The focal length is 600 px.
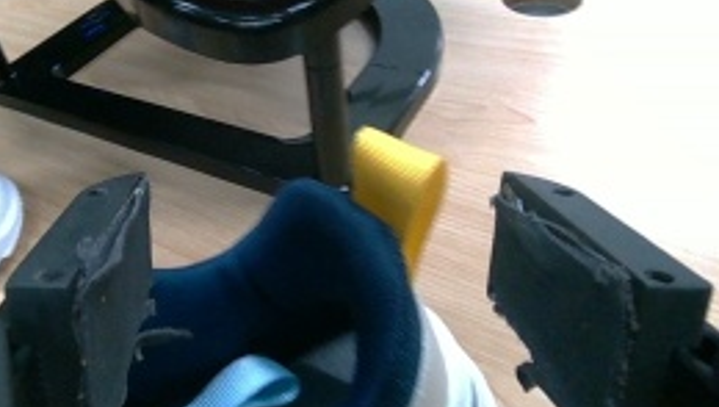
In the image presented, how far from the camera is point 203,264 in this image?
0.164 meters

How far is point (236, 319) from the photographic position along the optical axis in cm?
17.2

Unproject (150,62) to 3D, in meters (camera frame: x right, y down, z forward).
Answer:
(-0.143, -0.096, 0.392)

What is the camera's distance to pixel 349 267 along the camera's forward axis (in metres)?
0.139

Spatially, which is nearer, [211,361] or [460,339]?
[211,361]

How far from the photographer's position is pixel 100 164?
31.8cm

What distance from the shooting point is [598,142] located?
1.032 ft

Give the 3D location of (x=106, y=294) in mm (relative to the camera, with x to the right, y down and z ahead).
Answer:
(-33, 12, 75)

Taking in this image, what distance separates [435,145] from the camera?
1.041ft

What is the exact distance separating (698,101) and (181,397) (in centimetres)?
29.6

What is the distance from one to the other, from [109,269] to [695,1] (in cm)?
42.6

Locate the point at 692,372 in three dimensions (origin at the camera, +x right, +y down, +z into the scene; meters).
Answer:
(0.037, 0.019, 0.074)

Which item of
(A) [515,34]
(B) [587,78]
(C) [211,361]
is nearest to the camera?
(C) [211,361]

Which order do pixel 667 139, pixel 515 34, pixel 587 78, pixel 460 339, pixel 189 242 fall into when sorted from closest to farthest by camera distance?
pixel 460 339 → pixel 189 242 → pixel 667 139 → pixel 587 78 → pixel 515 34

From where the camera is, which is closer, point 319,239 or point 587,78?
point 319,239

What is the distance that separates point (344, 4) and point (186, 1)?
2.42 inches

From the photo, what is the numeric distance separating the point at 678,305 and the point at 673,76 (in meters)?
0.316

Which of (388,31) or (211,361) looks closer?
(211,361)

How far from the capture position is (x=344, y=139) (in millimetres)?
264

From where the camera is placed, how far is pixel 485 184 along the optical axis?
0.973 feet

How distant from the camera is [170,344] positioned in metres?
0.166

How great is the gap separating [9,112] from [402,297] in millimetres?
334

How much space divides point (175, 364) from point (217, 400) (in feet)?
0.055
